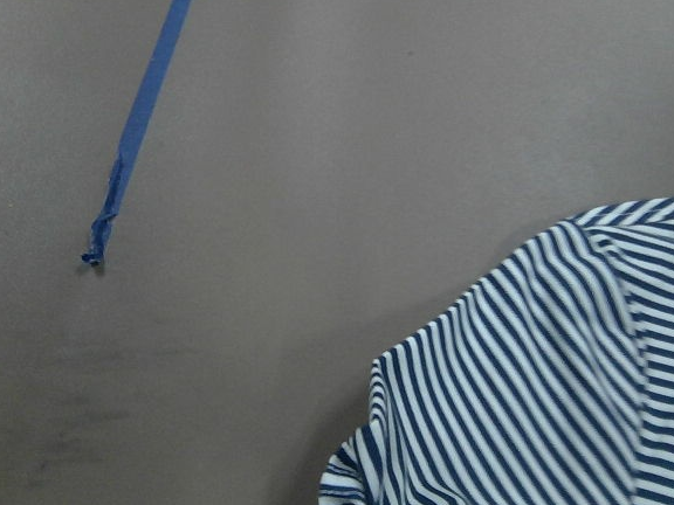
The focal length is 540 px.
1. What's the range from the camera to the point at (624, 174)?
around 0.256m
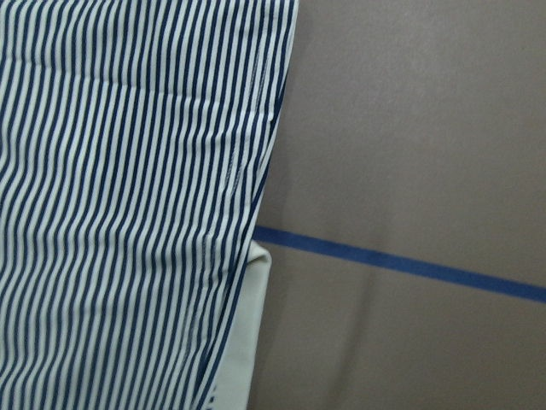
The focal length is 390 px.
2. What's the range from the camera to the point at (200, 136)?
around 0.254m
